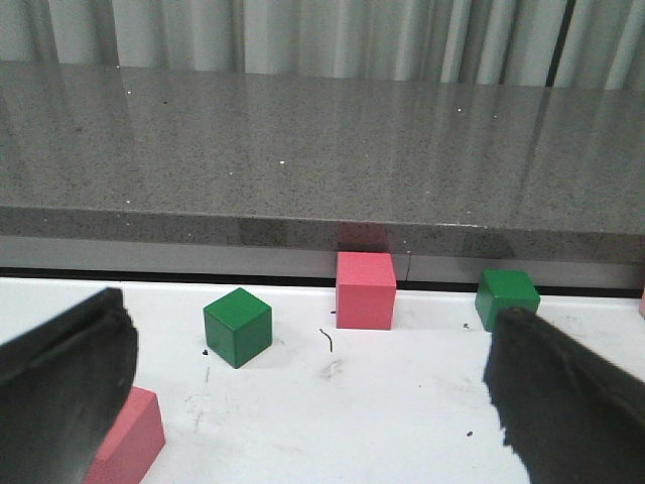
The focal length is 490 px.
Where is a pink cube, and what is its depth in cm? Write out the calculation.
Position in the image: (366, 279)
Edges: (366, 253), (366, 328)
Span in the image = 328 - 253 = 75 px
Physical span ~ 8.0 cm
Distance = focal length * physical span / span in the image = 490 * 8.0 / 75 = 52.3 cm
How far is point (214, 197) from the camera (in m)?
0.580
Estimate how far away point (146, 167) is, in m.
0.643
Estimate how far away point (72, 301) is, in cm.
55.6
